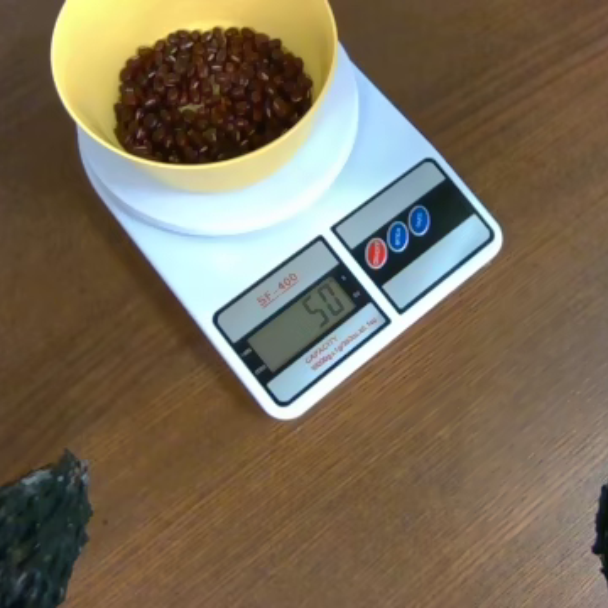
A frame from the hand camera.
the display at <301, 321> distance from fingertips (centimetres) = 17.5
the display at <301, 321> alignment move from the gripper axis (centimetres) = left by 2.4, down by 5.2
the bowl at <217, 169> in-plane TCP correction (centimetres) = left by 5.3, up by 2.5
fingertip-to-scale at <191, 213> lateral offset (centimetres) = left by 7.6
